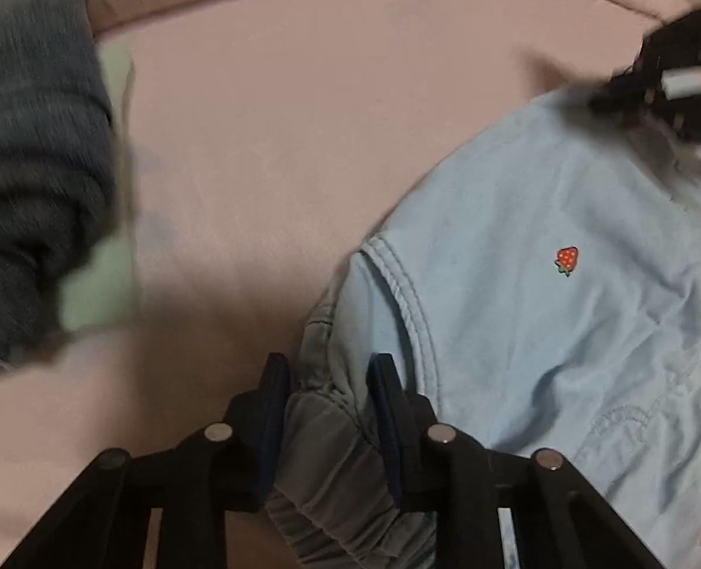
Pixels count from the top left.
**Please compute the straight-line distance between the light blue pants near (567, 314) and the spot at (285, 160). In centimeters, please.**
15.8 centimeters

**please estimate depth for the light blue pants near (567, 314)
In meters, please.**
0.155 meters

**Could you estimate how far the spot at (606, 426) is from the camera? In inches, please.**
5.5 inches

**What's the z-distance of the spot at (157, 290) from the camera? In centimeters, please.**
14.1 centimeters

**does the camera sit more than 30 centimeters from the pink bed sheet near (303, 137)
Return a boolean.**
False

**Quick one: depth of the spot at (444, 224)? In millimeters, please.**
154 millimeters

